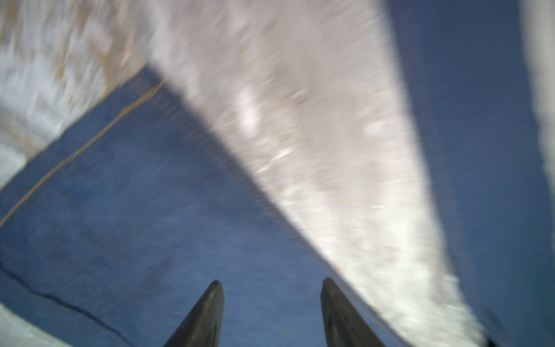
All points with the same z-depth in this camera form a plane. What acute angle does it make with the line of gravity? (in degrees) 71 deg
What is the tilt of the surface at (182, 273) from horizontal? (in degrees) 0 deg
